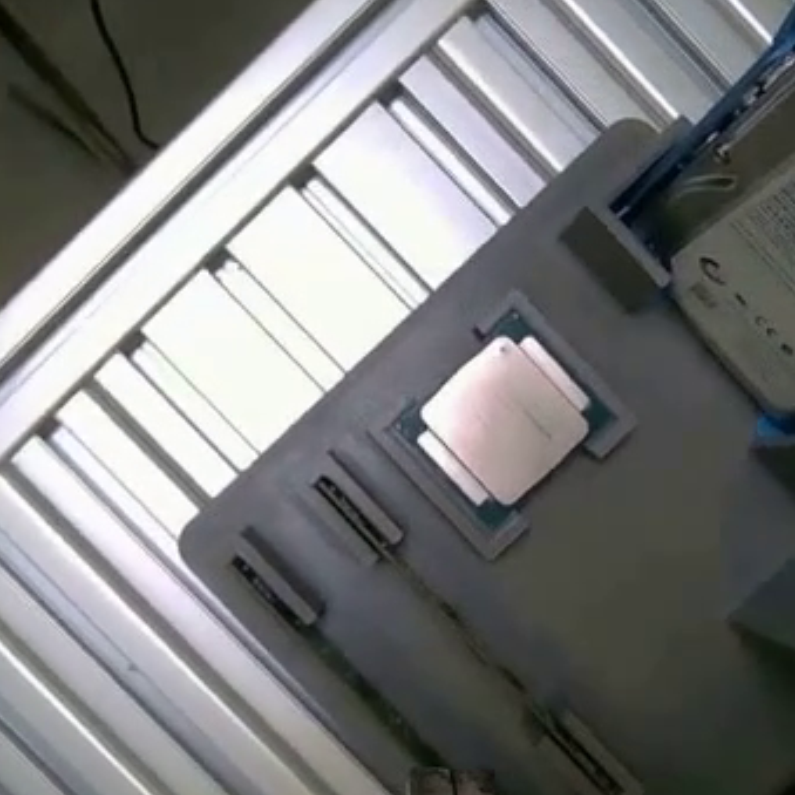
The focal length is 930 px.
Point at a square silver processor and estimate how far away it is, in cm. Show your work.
Pixel: (505, 418)
Endpoints: (449, 477), (560, 366)
Size in the image = √((560 − 449)² + (477 − 366)²) = 157 px
Real size ≈ 4.9 cm
Distance from the camera = focal length × real size ÷ size in the image = 930 × 4.9 ÷ 157 = 29.0 cm
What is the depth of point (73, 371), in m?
0.308
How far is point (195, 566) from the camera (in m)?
0.306
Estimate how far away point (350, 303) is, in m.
0.306
